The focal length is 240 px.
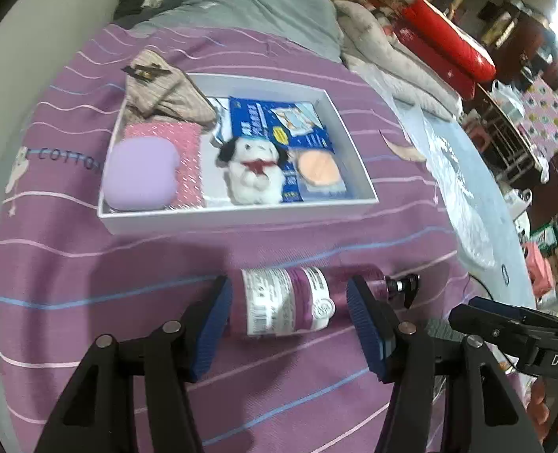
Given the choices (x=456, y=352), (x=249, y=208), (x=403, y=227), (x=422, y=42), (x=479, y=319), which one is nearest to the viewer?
(x=456, y=352)

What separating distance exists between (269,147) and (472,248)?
0.507 meters

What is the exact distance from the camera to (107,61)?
0.228 meters

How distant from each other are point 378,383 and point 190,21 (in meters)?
0.702

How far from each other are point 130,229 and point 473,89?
108.8 cm

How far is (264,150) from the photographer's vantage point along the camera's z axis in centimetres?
22.6

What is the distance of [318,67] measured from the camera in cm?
36.4

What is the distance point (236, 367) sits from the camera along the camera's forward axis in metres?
0.160

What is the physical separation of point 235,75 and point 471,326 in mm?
371

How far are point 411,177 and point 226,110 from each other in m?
0.277

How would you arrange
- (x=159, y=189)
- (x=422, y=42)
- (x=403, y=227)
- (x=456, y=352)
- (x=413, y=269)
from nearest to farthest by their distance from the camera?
1. (x=456, y=352)
2. (x=159, y=189)
3. (x=413, y=269)
4. (x=403, y=227)
5. (x=422, y=42)

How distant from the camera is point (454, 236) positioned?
1.131 feet

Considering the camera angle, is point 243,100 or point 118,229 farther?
point 243,100

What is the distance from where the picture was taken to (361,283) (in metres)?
0.106

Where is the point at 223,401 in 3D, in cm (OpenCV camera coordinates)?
(-4.1, 12.6, 14.0)

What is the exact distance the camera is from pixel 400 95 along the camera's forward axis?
68.1cm

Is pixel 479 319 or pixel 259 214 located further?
pixel 259 214

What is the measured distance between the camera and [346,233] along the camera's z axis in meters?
0.251

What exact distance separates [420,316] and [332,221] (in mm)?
149

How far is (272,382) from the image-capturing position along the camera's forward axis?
0.526 ft

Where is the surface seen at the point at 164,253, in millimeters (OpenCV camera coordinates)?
(-93, 22, 180)

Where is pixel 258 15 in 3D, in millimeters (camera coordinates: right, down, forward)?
(-63, -568, 470)
